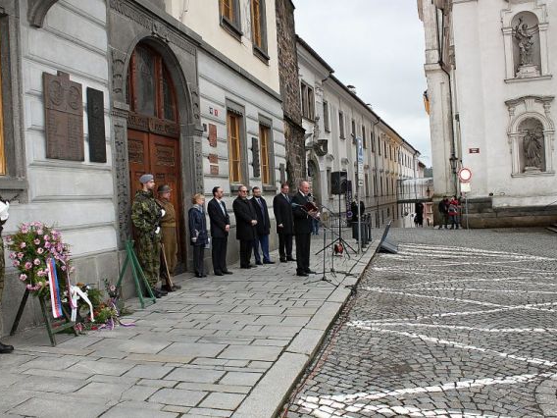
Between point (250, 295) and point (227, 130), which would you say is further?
point (227, 130)

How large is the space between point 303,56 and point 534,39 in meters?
10.2

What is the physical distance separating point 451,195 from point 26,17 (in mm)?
28591

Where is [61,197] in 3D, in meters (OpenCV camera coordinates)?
(-2.63, -0.14, 6.44)

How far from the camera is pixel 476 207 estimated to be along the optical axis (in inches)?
899

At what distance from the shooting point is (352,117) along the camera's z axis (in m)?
38.9

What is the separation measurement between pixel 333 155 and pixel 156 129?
2445 cm

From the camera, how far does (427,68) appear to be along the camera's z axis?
34.0m

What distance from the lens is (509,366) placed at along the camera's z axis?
4.50 metres

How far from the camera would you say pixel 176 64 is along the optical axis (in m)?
9.60

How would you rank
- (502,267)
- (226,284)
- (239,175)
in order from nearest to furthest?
(226,284), (502,267), (239,175)

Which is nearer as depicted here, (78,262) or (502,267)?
(78,262)

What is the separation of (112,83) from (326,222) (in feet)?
70.9

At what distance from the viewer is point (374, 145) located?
47.0m

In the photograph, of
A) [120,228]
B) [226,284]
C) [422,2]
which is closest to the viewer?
[120,228]

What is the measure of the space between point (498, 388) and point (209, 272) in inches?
278

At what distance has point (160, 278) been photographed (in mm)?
8376

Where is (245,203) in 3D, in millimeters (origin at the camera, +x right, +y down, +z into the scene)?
(-669, -110, 10865)

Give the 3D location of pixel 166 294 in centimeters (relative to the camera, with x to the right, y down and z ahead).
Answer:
(-167, 128, 794)

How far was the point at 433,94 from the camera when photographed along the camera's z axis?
33.9 metres

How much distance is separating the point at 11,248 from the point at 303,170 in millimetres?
17444

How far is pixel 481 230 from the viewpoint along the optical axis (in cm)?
2198

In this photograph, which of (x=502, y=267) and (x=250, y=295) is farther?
(x=502, y=267)
